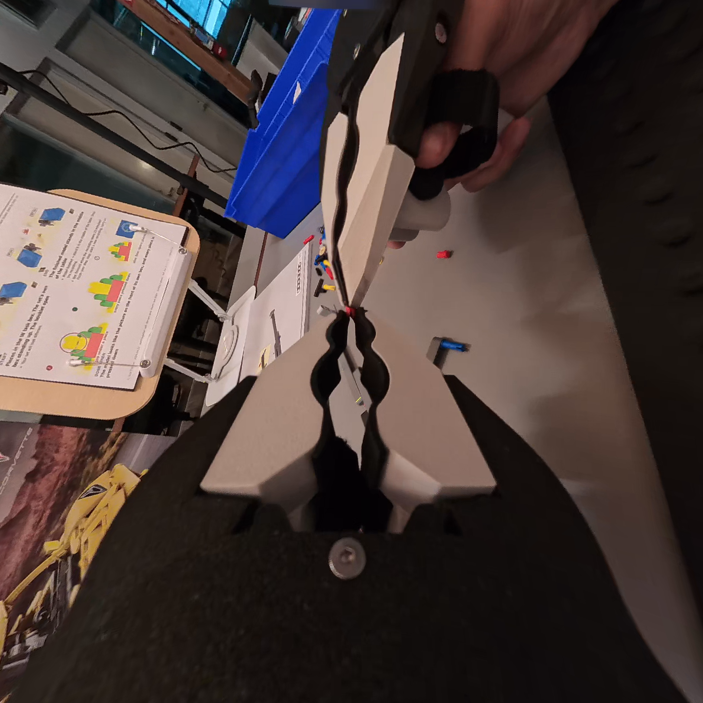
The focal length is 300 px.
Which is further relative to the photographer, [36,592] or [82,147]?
[82,147]

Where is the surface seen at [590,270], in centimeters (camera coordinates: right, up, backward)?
(12.2, 4.2, -15.2)

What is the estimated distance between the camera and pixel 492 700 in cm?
3.7

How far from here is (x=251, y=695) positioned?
38 millimetres

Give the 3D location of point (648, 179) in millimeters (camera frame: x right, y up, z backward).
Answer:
(126, 74, -127)

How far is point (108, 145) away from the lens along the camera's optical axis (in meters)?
3.720

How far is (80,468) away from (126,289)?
25.0 centimetres

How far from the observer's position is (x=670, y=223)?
0.117 meters

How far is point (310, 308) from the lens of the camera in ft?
1.252

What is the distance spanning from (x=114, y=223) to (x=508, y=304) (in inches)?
23.04

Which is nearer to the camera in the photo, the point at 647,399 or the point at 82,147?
the point at 647,399

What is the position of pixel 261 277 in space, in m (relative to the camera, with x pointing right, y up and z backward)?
(-0.174, 0.145, -0.576)

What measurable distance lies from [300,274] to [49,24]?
6063 millimetres

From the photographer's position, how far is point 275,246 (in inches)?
22.28

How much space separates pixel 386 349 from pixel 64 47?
246.78 inches

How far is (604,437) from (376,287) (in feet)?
0.670

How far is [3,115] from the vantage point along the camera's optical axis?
10.236 ft

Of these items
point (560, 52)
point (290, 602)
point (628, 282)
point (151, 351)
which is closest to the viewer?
point (290, 602)

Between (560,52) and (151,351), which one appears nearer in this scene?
(560,52)

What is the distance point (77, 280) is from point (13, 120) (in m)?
4.784

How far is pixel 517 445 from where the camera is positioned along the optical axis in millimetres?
74

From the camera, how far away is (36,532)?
316mm

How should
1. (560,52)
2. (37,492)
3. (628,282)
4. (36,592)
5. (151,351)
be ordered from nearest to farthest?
1. (628,282)
2. (560,52)
3. (36,592)
4. (37,492)
5. (151,351)
